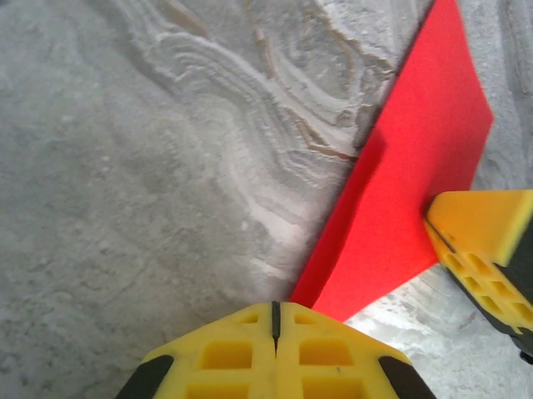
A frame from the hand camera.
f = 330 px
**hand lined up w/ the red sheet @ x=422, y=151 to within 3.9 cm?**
No.

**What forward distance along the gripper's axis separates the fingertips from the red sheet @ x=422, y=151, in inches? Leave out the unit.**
3.1

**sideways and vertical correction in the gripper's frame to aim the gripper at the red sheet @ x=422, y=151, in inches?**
right 2.7; up 1.0

